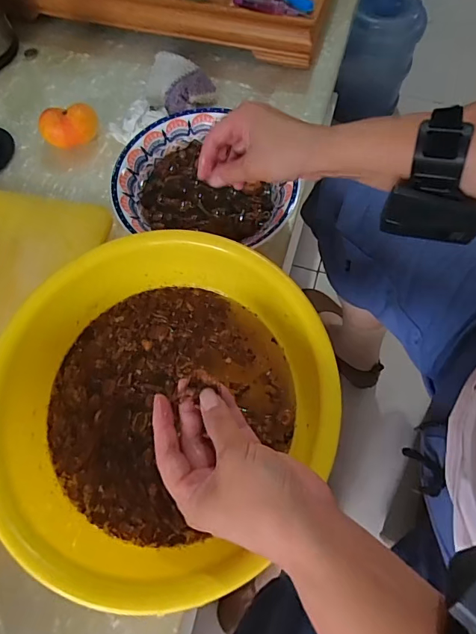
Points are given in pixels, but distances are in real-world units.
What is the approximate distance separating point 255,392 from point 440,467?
16.8cm

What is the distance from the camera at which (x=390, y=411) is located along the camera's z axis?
34.06 inches

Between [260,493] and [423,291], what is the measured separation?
1.098 ft

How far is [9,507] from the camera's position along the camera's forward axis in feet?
1.054

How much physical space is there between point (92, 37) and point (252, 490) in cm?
71.5

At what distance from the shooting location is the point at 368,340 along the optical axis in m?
0.777

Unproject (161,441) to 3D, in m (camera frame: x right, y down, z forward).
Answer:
(-0.055, 0.086, 0.318)

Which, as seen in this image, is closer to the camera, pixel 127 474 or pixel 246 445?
pixel 246 445

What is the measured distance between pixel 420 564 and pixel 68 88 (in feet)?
2.383

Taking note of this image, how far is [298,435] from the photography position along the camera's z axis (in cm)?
36.9

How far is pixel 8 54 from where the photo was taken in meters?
0.627

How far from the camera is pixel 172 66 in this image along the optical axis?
0.547 m

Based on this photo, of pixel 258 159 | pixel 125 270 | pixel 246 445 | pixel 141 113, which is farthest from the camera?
pixel 141 113

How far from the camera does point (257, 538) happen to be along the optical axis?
0.259m

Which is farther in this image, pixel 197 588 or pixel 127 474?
pixel 127 474

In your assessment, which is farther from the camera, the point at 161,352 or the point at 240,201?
the point at 240,201

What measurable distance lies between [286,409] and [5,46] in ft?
2.253

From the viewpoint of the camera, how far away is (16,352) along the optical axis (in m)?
0.367

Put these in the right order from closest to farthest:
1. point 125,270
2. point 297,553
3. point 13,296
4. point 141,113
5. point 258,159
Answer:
point 297,553, point 258,159, point 125,270, point 13,296, point 141,113

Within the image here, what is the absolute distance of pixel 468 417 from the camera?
1.213 ft

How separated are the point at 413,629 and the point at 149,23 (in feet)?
2.405

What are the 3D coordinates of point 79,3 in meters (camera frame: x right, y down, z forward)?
(-0.244, -0.486, 0.596)

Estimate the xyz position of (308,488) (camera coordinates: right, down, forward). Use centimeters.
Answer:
(4.2, 9.9, 27.2)
